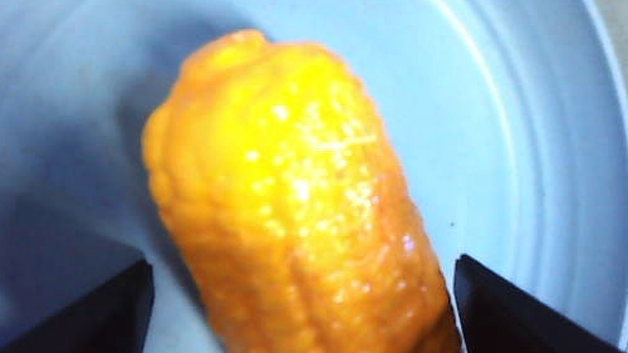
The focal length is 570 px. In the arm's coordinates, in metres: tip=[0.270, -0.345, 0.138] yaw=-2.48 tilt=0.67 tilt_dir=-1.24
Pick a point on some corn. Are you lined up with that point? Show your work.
Corn: at (303, 248)
Going straight down, the gripper lands at: (310, 273)
Offset right in the image ≈ -0.009 m
Offset up in the image ≈ 0.003 m
Image right, in the arm's axes = (cos(yaw), sin(yaw)) = (cos(-2.48), sin(-2.48)) = (-0.789, -0.614)
Image up, in the arm's axes = (-sin(yaw), cos(yaw)) = (0.614, -0.789)
Move = offset right · image right + offset up · image up = -0.009 · (-0.789, -0.614) + 0.003 · (0.614, -0.789) = (0.009, 0.003) m
Goal = tip + move = (0.270, -0.345) + (0.009, 0.003) = (0.279, -0.342) m
Length of the move = √(0.009² + 0.003²) = 0.009 m
Lined up (within 0.02 m)? 0.009 < 0.02, so yes
